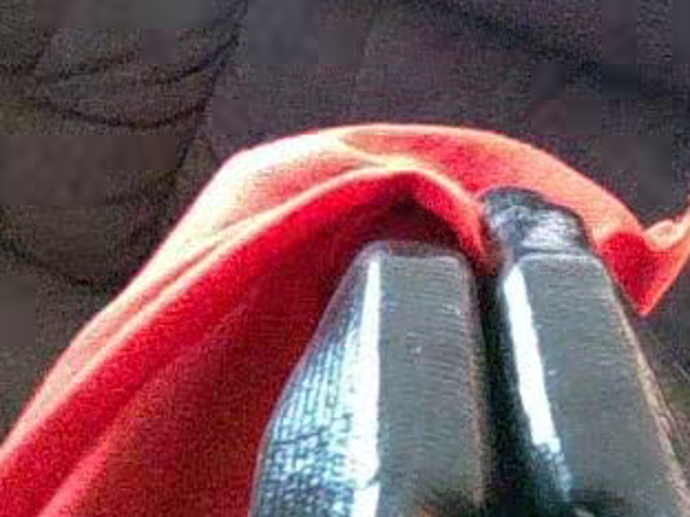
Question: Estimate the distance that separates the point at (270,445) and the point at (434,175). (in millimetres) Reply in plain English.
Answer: It's about 40mm.

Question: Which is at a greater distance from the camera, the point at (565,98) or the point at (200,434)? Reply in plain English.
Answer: The more distant is the point at (565,98).

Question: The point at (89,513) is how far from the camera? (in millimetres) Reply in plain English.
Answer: Roughly 101mm from the viewpoint.

